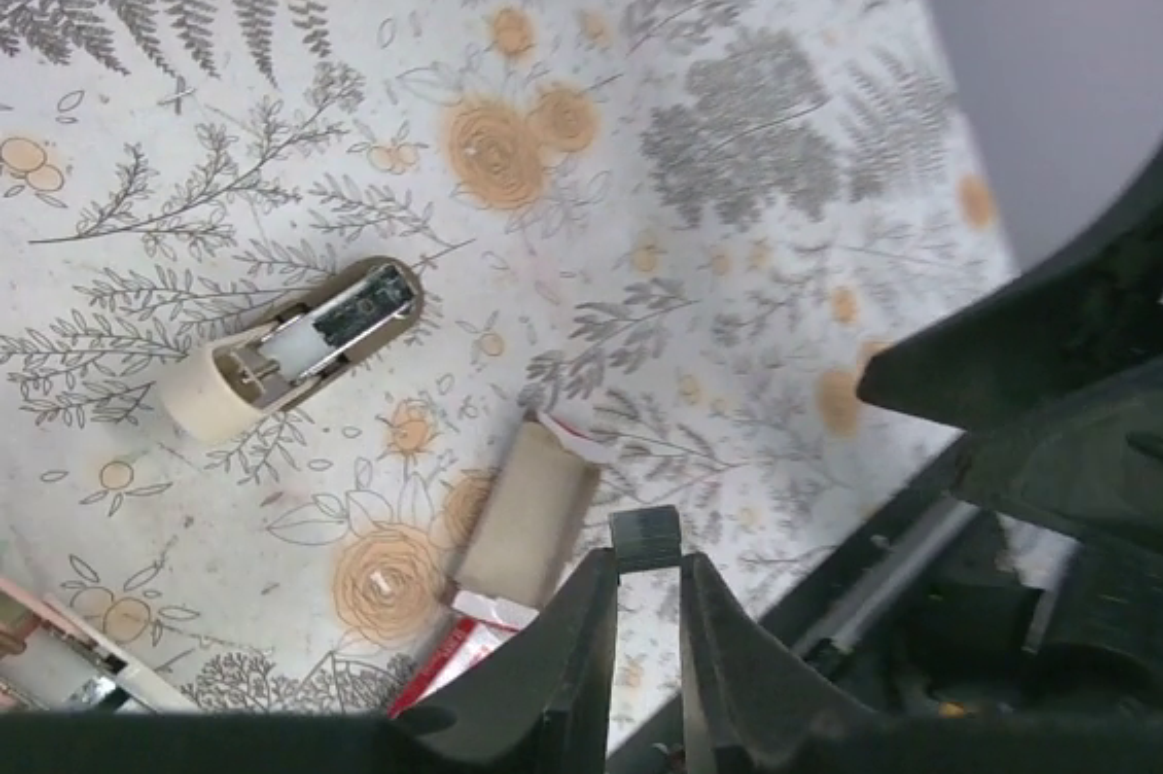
Measured across, the small silvery staple strip located at x=645, y=536 comes to 0.013 metres.
From the viewpoint of this photo, the tray located at x=289, y=348 is 0.245 metres away.
A straight line from the small silvery staple strip located at x=645, y=536 to the tray located at x=289, y=348 would be 0.154 metres long.
